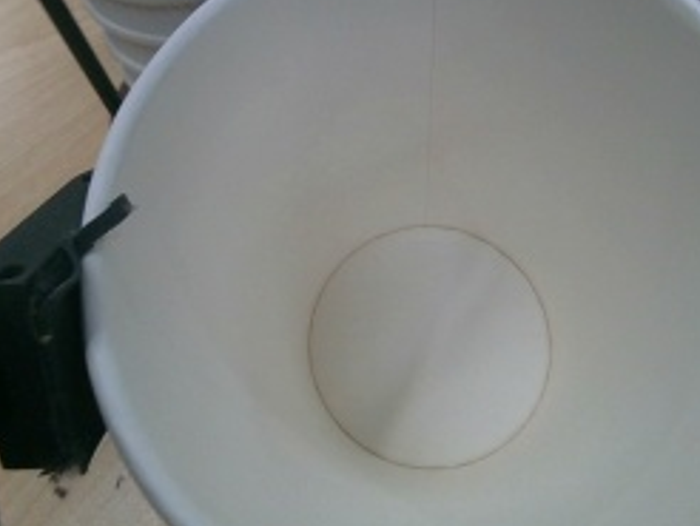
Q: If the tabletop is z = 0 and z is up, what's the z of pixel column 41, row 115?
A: 0 mm
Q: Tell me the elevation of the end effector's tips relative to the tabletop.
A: 99 mm
